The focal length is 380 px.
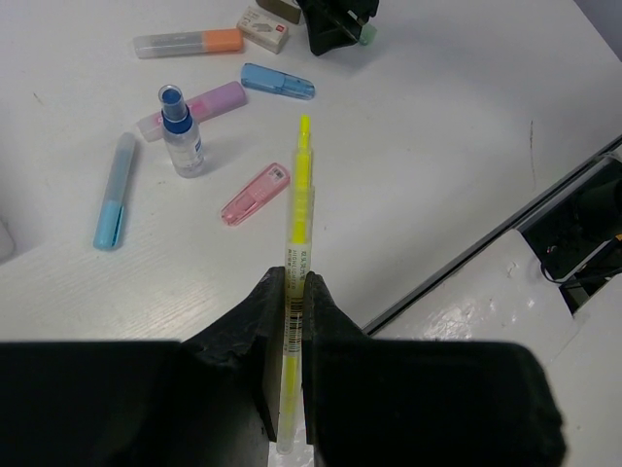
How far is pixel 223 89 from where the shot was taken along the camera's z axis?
1.352 feet

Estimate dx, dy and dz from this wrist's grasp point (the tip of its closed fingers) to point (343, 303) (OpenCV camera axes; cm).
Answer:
(4.0, 5.3, 25.4)

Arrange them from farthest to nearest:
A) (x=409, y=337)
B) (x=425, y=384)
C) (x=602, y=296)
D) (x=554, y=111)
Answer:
1. (x=554, y=111)
2. (x=602, y=296)
3. (x=409, y=337)
4. (x=425, y=384)

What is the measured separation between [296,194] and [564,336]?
0.452m

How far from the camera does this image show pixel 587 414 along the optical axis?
432 mm

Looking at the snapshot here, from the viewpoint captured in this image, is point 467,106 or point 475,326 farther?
point 467,106

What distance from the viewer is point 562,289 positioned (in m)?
0.465

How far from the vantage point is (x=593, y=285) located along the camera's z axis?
477mm

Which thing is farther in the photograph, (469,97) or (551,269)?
(469,97)

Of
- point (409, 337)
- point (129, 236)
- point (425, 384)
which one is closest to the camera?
point (425, 384)

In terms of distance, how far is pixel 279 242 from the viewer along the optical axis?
40.3 centimetres

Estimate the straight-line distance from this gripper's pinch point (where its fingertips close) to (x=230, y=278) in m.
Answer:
0.248

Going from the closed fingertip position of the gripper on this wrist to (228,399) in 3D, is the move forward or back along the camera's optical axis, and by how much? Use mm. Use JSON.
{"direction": "back", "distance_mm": 97}

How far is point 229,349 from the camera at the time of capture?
0.074 metres

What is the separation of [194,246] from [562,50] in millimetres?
585

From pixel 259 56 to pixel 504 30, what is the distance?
0.358 metres

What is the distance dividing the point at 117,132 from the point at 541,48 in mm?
579

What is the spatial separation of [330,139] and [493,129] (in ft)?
0.729

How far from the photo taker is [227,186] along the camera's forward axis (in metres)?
0.406

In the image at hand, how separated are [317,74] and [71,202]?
30.5 cm

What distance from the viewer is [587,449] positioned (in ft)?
1.386

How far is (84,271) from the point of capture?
0.358 m

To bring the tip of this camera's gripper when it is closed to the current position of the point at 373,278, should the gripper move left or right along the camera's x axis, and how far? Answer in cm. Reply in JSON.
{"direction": "right", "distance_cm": 7.4}

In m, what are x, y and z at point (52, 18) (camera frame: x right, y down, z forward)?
(-0.279, -0.235, 0.408)

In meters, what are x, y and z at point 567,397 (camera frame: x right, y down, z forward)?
(0.293, 0.183, 0.432)

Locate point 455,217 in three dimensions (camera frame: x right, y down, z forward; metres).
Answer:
(0.172, -0.023, 0.453)

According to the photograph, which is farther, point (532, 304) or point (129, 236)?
point (532, 304)
